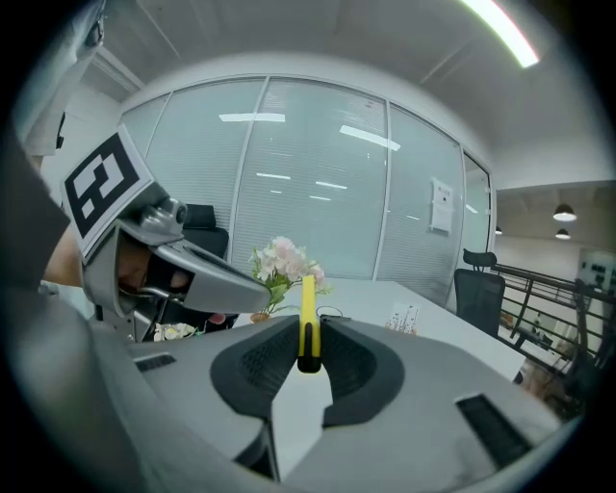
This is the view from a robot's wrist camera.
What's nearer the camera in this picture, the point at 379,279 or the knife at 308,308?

the knife at 308,308

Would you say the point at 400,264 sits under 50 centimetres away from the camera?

no

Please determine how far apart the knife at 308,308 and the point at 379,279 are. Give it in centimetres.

Close to 117.2 centimetres.

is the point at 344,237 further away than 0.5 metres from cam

yes

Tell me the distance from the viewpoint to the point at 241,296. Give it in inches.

Close to 4.3 inches.

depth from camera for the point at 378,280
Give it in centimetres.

The point at 378,280 sits about 110.5 centimetres away.

